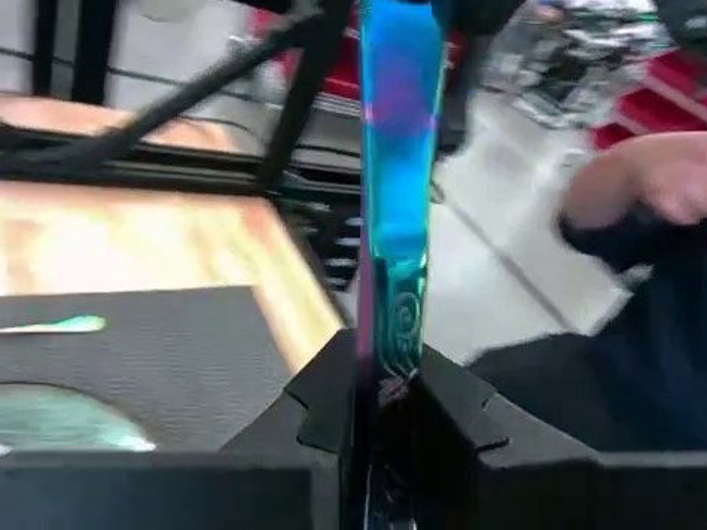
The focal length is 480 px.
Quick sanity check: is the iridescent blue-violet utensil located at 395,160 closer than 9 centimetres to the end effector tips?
Yes.
